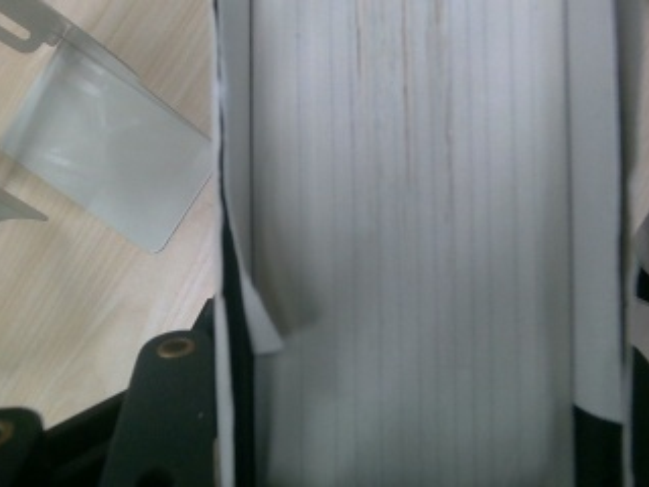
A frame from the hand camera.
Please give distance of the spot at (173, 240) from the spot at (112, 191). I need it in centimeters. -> 5.2cm
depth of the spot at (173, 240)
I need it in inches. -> 11.2in
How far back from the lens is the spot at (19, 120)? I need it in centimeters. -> 28.7cm
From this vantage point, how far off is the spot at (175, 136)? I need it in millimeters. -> 285mm
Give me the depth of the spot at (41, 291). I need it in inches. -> 11.3in
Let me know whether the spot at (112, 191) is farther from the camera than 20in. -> No
